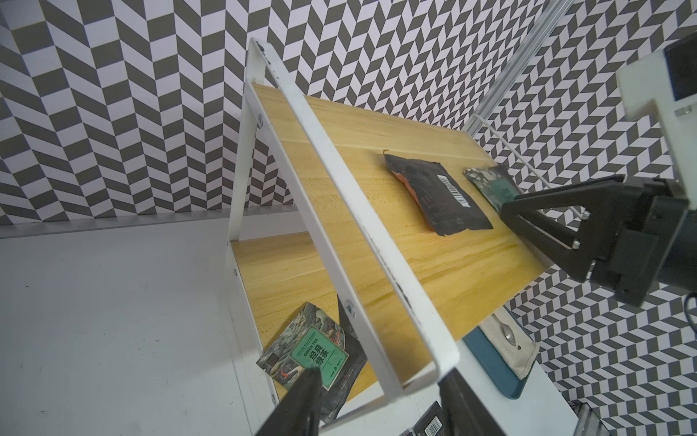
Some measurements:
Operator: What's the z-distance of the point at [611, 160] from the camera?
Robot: Approx. 52.8 centimetres.
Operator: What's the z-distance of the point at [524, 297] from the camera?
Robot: Approx. 69.5 centimetres.
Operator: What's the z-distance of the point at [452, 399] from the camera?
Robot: Approx. 7.2 centimetres.
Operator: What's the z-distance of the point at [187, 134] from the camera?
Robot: Approx. 36.1 centimetres.
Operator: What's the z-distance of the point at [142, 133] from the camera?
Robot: Approx. 33.3 centimetres.
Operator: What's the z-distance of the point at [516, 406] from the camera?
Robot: Approx. 51.1 centimetres.
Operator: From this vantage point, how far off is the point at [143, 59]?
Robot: Approx. 28.1 centimetres.
